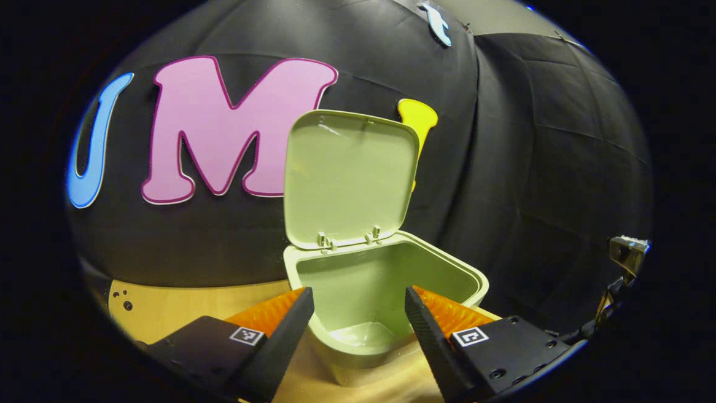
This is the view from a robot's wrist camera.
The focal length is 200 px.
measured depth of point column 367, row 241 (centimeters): 28
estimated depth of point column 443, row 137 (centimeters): 56
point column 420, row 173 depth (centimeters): 55
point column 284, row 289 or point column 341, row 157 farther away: point column 284, row 289
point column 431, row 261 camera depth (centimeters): 26
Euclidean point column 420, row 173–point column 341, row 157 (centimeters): 37
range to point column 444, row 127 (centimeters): 55
